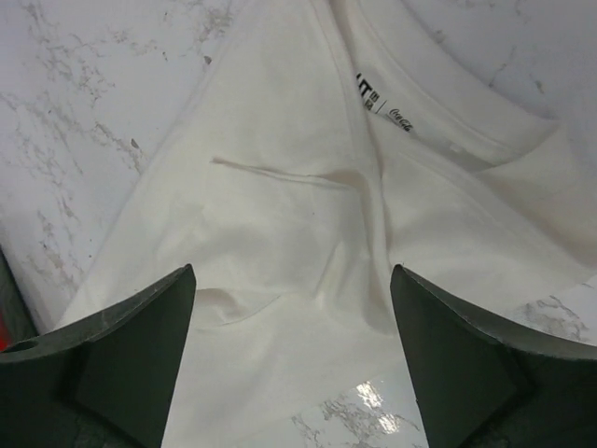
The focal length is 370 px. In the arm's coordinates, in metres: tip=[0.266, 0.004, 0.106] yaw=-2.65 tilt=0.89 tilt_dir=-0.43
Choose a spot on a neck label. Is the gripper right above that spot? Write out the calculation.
Neck label: at (378, 105)
Where the gripper would land: (383, 234)
Error right in the picture ≈ -0.006 m
Error up in the picture ≈ 0.076 m
Picture right, in the arm's axes = (cos(yaw), sin(yaw)) = (cos(-2.65), sin(-2.65)) = (-0.882, -0.472)
Picture up, in the arm's axes = (-sin(yaw), cos(yaw)) = (0.472, -0.882)
Move = error right · picture right + error up · picture up = -0.006 · (-0.882, -0.472) + 0.076 · (0.472, -0.882) = (0.041, -0.064) m
Target = tip + move = (0.266, 0.004) + (0.041, -0.064) = (0.307, -0.060) m
Distance to move = √(0.041² + (-0.064)²) = 0.076 m
Lined up (within 0.02 m)? 0.076 ≥ 0.02, so no
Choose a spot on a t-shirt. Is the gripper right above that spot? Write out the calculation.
T-shirt: at (280, 205)
Where the gripper would land: (383, 234)
Error right in the picture ≈ -0.079 m
Error up in the picture ≈ 0.011 m
Picture right, in the arm's axes = (cos(yaw), sin(yaw)) = (cos(-2.65), sin(-2.65)) = (-0.882, -0.472)
Picture up, in the arm's axes = (-sin(yaw), cos(yaw)) = (0.472, -0.882)
Move = error right · picture right + error up · picture up = -0.079 · (-0.882, -0.472) + 0.011 · (0.472, -0.882) = (0.075, 0.028) m
Target = tip + move = (0.266, 0.004) + (0.075, 0.028) = (0.341, 0.032) m
Distance to move = √(0.075² + 0.028²) = 0.080 m
Lined up (within 0.02 m)? 0.080 ≥ 0.02, so no
